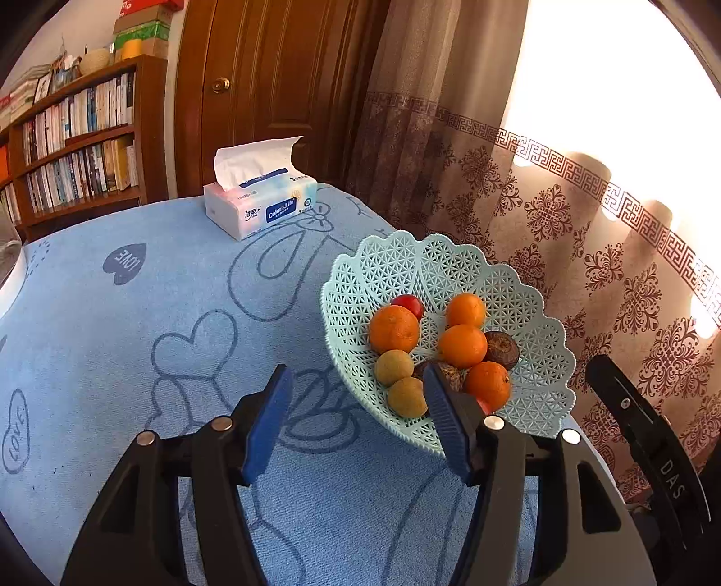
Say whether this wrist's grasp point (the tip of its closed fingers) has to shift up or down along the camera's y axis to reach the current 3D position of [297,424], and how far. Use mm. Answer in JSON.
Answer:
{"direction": "down", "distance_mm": 48}

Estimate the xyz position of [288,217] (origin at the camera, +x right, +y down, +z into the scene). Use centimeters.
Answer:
(-8.9, -10.3, 33.8)

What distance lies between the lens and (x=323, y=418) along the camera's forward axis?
0.558ft

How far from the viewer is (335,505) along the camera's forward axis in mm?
128

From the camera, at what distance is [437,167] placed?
0.778 metres

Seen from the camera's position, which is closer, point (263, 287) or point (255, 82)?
point (263, 287)

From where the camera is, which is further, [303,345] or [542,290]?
[542,290]

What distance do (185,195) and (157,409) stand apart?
120.5 centimetres

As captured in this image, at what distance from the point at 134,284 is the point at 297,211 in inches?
8.67

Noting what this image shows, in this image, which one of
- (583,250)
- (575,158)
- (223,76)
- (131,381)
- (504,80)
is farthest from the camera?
(223,76)

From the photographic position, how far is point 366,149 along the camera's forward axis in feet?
2.859

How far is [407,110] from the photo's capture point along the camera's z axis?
0.689 metres

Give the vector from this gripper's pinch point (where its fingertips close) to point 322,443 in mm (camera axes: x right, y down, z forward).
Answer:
(-22, 58, 27)

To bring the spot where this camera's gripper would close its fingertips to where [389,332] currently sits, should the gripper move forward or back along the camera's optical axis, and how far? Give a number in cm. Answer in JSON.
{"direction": "forward", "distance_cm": 6.4}

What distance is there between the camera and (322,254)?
296mm

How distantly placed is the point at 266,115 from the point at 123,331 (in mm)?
1082

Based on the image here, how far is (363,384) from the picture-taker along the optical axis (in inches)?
6.37

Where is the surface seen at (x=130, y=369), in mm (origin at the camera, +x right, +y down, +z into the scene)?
(-172, 55, 152)

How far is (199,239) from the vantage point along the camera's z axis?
0.924ft

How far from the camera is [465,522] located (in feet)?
0.406

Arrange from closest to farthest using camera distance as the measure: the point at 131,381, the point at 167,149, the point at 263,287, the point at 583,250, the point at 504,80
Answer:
the point at 131,381 → the point at 263,287 → the point at 583,250 → the point at 504,80 → the point at 167,149

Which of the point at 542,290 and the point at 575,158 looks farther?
the point at 542,290

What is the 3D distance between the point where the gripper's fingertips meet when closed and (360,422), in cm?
6.5

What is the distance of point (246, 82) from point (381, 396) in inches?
46.79

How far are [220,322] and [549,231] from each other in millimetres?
665

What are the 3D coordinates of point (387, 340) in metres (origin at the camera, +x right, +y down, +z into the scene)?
(0.021, 0.031, 0.194)
